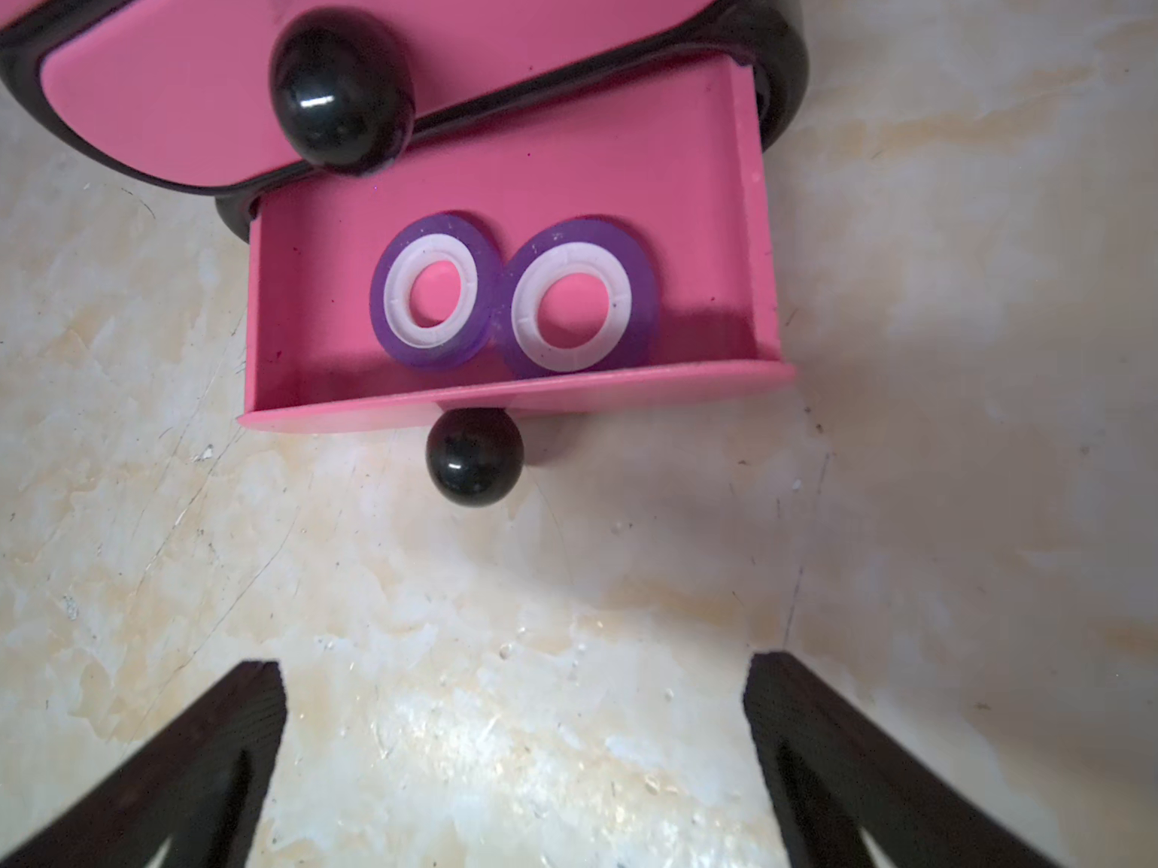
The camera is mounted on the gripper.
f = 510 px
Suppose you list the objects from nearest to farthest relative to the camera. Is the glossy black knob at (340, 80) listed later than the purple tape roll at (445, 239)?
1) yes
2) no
2

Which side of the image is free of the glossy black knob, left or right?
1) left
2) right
2

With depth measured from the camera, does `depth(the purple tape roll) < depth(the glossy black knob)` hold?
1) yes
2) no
2

